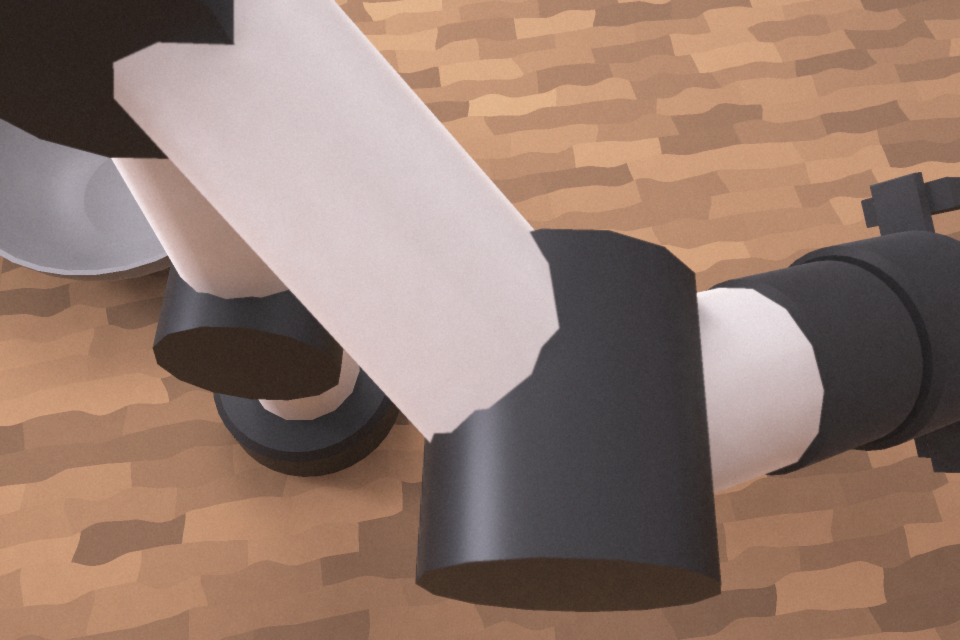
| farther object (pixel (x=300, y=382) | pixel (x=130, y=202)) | pixel (x=130, y=202) |
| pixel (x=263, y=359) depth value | 36 centimetres |
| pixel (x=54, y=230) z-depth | 54 centimetres |
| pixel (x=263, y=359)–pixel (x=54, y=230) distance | 26 centimetres |
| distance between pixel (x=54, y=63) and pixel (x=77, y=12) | 2 centimetres |
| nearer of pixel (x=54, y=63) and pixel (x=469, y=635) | pixel (x=54, y=63) |
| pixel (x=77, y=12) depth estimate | 19 centimetres |
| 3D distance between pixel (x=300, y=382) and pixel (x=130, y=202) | 25 centimetres |
